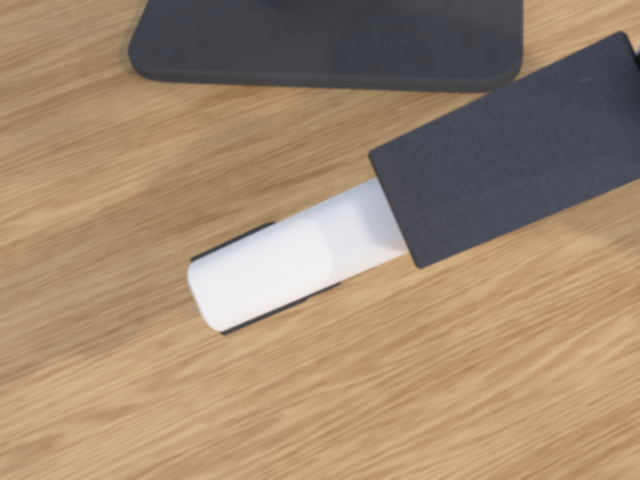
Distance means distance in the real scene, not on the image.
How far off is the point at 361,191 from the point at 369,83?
0.23 m

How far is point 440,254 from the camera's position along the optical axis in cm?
17.6

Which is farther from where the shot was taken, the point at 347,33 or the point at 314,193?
the point at 347,33

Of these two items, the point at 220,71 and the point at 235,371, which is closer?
the point at 235,371

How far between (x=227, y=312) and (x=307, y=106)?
23.2 centimetres

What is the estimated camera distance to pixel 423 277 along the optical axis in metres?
0.35

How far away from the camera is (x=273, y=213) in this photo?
0.38m

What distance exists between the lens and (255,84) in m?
0.43

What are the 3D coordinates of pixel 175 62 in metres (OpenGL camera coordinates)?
(-0.079, 0.098, -0.436)

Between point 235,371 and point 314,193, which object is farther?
point 314,193

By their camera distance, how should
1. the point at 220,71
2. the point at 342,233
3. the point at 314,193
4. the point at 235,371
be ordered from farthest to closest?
the point at 220,71 > the point at 314,193 > the point at 235,371 > the point at 342,233

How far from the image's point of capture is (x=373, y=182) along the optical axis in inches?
7.63

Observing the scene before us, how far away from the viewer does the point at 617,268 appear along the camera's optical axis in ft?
1.12

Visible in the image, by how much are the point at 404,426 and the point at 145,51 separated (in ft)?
0.85

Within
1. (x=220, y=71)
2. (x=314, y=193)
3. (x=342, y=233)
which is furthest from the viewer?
(x=220, y=71)

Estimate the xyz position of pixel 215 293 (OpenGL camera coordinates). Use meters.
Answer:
(-0.027, -0.014, -0.207)

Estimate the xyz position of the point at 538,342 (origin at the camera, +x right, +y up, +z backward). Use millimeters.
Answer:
(89, -42, -324)

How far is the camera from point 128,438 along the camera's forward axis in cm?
31.3

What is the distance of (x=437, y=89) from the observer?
0.41 metres

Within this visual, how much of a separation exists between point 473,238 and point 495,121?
0.084ft

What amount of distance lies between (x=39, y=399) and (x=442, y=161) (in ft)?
0.74

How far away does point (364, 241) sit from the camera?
0.19 metres

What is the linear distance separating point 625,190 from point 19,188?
0.972ft
